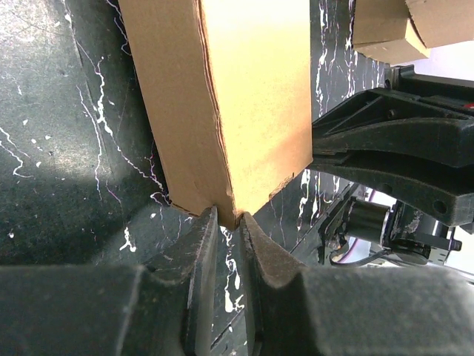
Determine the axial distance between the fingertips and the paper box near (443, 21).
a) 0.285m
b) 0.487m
a
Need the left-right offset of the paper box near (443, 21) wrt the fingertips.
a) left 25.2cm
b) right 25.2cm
b
